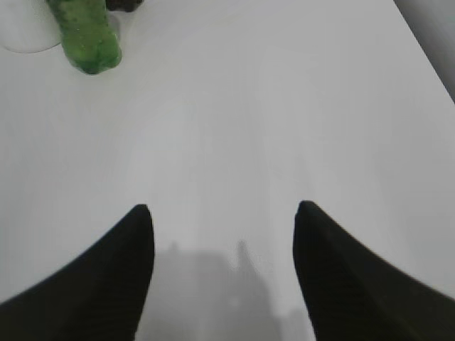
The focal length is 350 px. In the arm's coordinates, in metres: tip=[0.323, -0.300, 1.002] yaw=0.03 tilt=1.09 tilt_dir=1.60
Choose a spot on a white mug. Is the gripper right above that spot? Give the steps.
White mug: at (29, 28)
Going straight down, the gripper lands at: (224, 336)
Error right in the picture ≈ -0.219 m
Error up in the picture ≈ 0.315 m
Picture right, in the arm's axes = (cos(yaw), sin(yaw)) = (cos(0.03), sin(0.03)) = (1.000, 0.030)
Picture up, in the arm's axes = (-sin(yaw), cos(yaw)) = (-0.030, 1.000)
Move = error right × picture right + error up × picture up = -0.219 × (1.000, 0.030) + 0.315 × (-0.030, 1.000) = (-0.228, 0.308) m
Target = tip + move = (0.323, -0.300) + (-0.228, 0.308) = (0.095, 0.008) m
Distance to move = √((-0.228)² + 0.308²) = 0.383 m
Lined up (within 0.02 m)? 0.383 ≥ 0.02, so no
